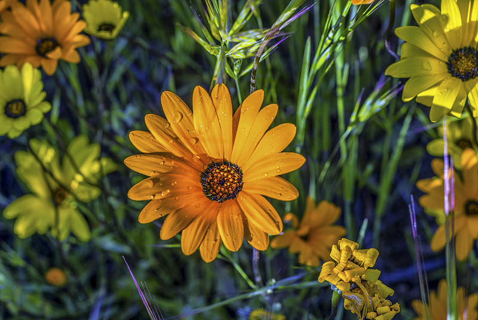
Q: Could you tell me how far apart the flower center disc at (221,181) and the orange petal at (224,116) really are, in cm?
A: about 2.5 cm
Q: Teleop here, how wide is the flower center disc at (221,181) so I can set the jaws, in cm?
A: about 1.4 cm
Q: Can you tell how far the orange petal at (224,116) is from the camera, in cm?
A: about 16.2 cm
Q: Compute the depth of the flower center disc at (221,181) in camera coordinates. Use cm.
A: about 17.5 cm
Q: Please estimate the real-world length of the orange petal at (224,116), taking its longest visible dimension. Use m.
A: about 0.023 m
